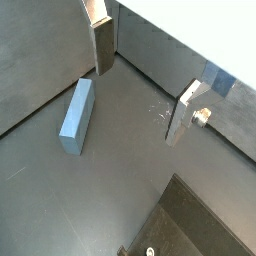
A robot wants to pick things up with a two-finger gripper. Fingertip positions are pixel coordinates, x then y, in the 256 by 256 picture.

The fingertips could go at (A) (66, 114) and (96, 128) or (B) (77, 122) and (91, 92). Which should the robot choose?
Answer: A

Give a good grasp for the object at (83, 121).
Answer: [[63, 119], [99, 122]]

